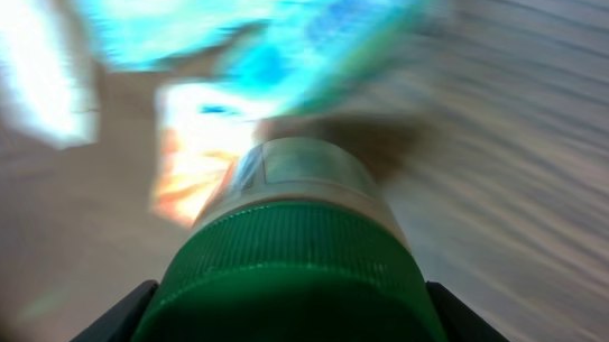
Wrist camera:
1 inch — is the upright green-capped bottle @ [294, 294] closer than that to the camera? Nope
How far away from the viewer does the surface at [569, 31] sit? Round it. I'd estimate 13 centimetres.
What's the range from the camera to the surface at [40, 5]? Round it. Depth: 19 centimetres.
